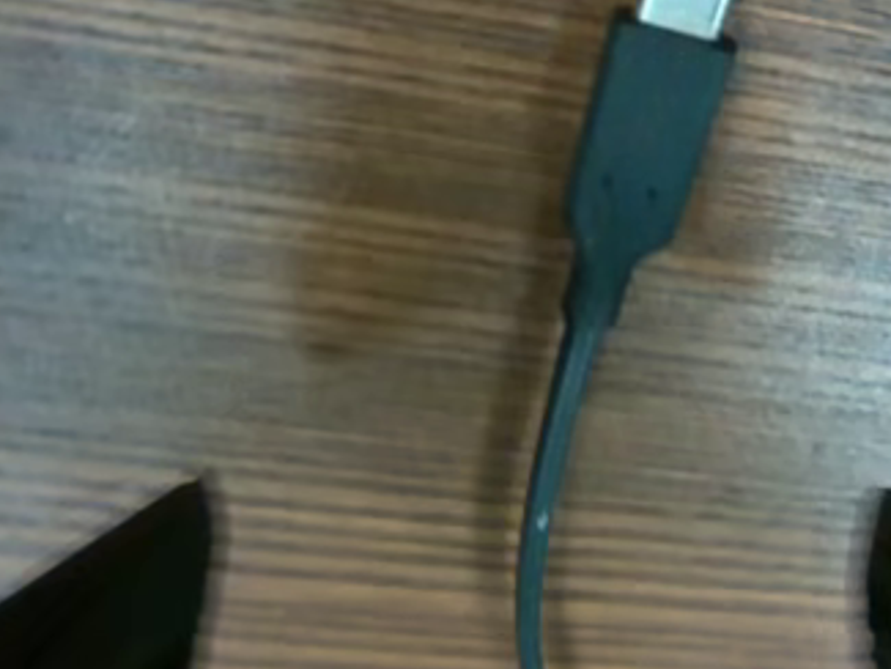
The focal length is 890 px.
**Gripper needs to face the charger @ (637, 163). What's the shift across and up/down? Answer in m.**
right 0.010 metres, then up 0.039 metres

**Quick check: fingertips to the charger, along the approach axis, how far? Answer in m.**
about 0.009 metres

